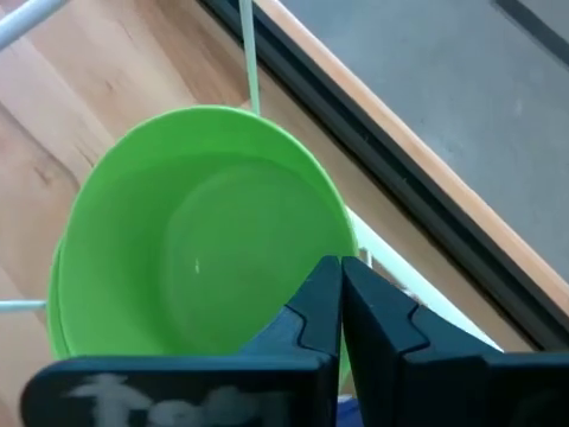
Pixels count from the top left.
the point at (x=353, y=212) distance from lens - 20.2 cm
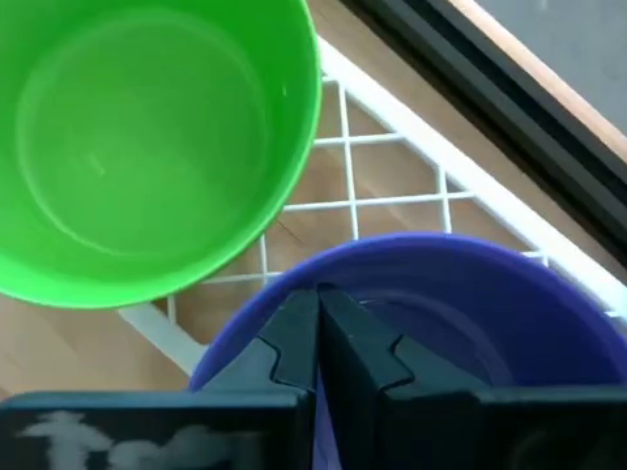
the purple bowl seen at (x=495, y=313) distance from lens - 13.4 cm
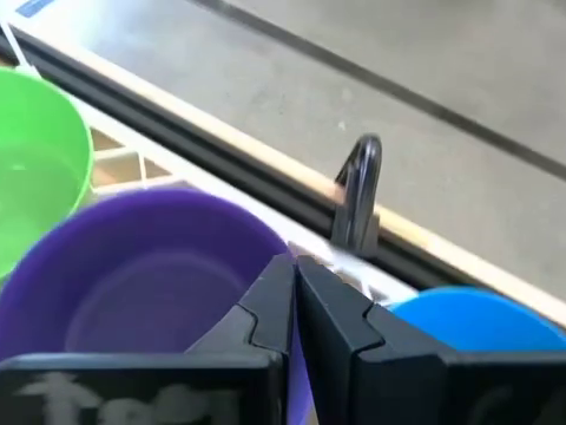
the blue bowl seen at (x=480, y=316) distance from lens - 17.1 cm
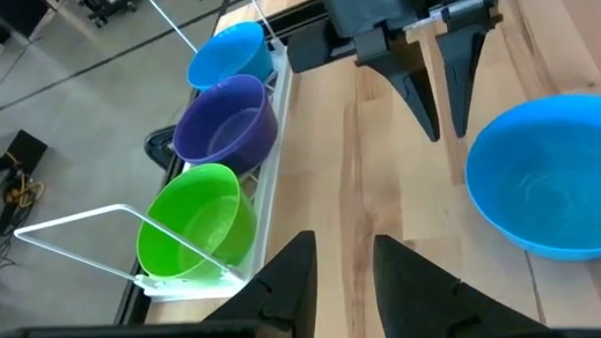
the point at (x=4, y=145) distance from lens - 272.6 cm
